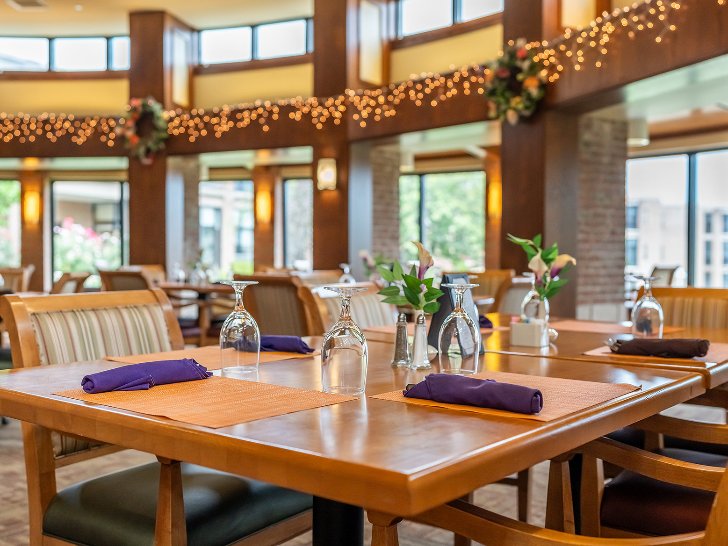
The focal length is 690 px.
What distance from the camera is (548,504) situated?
1442 millimetres

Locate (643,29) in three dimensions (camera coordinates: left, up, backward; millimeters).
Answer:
(-1991, 1737, -4969)

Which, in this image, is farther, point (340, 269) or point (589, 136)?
point (340, 269)

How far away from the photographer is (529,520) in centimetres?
257

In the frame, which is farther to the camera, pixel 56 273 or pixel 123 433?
pixel 56 273

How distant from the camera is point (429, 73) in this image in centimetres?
800

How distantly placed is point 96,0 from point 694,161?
324 inches

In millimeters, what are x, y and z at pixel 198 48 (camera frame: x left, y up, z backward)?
(2392, 3256, -10022)

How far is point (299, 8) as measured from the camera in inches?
363

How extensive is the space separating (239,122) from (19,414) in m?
7.90

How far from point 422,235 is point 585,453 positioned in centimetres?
1007

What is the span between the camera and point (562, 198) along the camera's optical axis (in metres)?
6.39

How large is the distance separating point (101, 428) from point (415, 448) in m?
0.54

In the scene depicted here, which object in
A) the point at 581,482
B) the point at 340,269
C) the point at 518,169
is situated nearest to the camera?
the point at 581,482

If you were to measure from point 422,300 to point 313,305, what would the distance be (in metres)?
0.93

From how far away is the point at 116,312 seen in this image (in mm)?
2002

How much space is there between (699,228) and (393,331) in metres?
8.47

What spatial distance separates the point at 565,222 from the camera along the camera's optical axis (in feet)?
21.0

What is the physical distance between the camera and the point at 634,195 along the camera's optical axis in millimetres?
9945

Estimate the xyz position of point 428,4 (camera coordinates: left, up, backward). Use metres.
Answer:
(-0.76, 3.14, -8.13)

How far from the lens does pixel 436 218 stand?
38.2 ft

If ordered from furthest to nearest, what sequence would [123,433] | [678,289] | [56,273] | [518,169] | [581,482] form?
1. [56,273]
2. [518,169]
3. [678,289]
4. [581,482]
5. [123,433]

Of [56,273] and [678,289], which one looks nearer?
[678,289]
